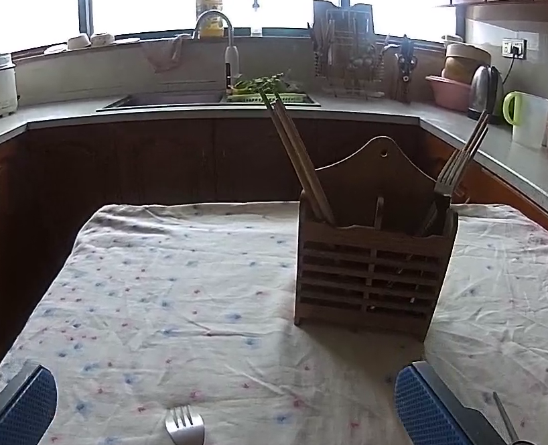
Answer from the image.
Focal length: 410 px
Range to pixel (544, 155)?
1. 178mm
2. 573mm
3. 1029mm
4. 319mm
3

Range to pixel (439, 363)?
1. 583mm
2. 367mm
2

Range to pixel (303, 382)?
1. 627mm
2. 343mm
2

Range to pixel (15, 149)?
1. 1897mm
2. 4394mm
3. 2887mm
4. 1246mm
4

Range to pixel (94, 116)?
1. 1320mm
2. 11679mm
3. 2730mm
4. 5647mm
1

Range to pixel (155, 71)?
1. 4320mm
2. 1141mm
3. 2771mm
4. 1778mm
4

